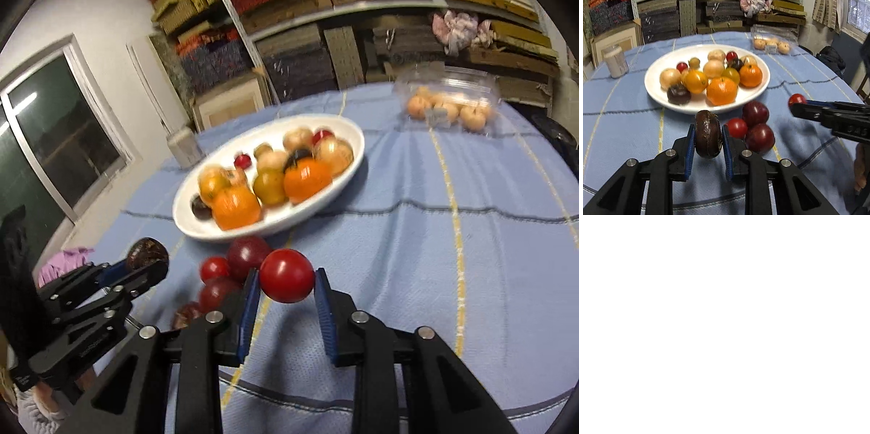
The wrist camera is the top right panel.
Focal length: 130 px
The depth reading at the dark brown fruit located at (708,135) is 9.9 cm.
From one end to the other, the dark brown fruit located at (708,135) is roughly 4.2 cm.
